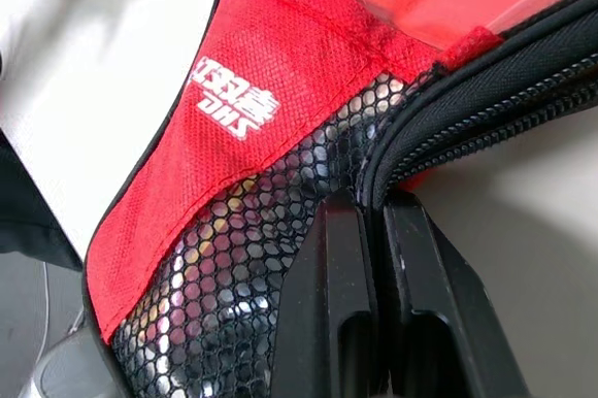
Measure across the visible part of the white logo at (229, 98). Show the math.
Real span ~ 1.4 cm
Endpoints: (215, 120), (243, 78)
Apparent span = sqrt((243 - 215)**2 + (120 - 78)**2) = 50 px
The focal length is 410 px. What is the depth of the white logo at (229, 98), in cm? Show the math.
Depth = focal length * real span / apparent span = 410 * 1.4 / 50 = 11.5 cm
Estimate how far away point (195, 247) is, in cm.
10.0
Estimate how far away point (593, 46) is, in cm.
6.4
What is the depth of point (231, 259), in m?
0.10
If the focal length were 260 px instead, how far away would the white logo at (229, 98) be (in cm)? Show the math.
Depth = focal length * real span / apparent span = 260 * 1.4 / 50 = 7.3 cm
